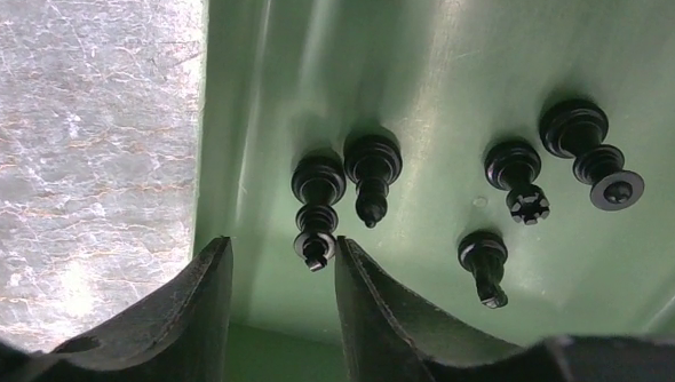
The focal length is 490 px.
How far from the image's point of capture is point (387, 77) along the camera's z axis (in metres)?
0.157

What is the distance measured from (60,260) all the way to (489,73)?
0.195 m

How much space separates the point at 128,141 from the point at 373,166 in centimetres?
9.0

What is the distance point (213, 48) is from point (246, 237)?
7.8 cm

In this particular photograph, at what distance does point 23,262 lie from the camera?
21.7cm

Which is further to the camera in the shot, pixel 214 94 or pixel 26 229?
pixel 26 229

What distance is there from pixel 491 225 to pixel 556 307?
0.174 feet

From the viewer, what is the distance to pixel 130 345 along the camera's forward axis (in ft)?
0.229

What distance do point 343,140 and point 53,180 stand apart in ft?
0.389

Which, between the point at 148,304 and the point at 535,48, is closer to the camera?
the point at 148,304

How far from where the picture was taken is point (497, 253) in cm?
18.8

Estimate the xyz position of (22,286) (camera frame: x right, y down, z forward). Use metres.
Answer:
(-0.154, 0.047, 0.227)

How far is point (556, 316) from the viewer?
214 millimetres

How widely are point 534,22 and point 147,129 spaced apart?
0.130m

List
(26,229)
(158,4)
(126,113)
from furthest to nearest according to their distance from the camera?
(26,229) > (126,113) > (158,4)

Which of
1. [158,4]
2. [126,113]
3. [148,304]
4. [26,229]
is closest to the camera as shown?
[148,304]

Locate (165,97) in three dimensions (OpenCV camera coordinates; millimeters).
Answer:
(-60, -32, 166)

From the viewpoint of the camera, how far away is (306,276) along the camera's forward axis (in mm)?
209

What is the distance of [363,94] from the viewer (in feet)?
0.525

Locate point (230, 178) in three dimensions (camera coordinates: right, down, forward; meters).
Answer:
(-0.040, -0.004, 0.180)

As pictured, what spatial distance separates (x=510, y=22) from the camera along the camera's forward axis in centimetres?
14.6

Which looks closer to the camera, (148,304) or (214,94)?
(148,304)

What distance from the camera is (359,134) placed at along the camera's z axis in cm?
16.9
